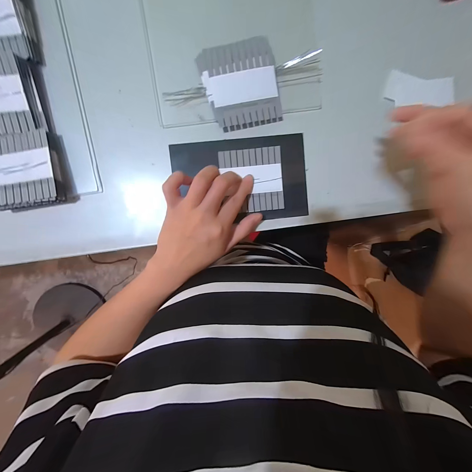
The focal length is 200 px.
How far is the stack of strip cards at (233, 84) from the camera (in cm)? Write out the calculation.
Edges: (229, 43), (249, 128)
Physical size ~ 10.7 cm
Size in the image = sqrt((249 - 229)**2 + (128 - 43)**2) = 87 px
Depth = focal length * physical size / size in the image = 200 * 10.7 / 87 = 24.6 cm
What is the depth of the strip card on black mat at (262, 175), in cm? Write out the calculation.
Edges: (220, 172), (281, 172)
Physical size ~ 7.9 cm
Size in the image = 281 - 220 = 61 px
Depth = focal length * physical size / size in the image = 200 * 7.9 / 61 = 25.9 cm
